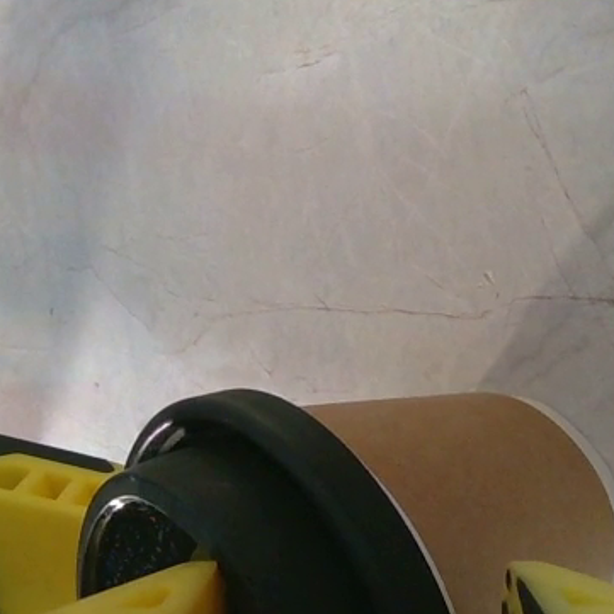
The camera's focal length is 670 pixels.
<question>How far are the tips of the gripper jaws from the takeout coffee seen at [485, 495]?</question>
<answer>3.9 cm</answer>
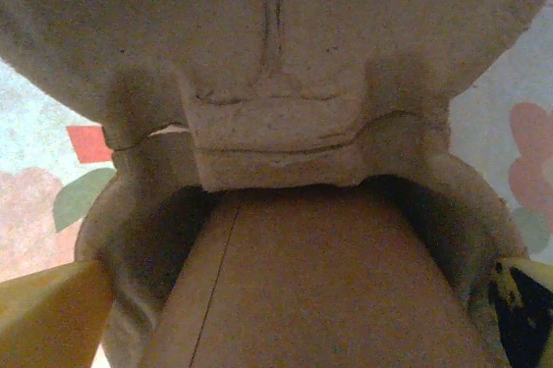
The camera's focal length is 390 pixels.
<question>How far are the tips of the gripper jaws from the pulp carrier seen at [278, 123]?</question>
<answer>3.9 cm</answer>
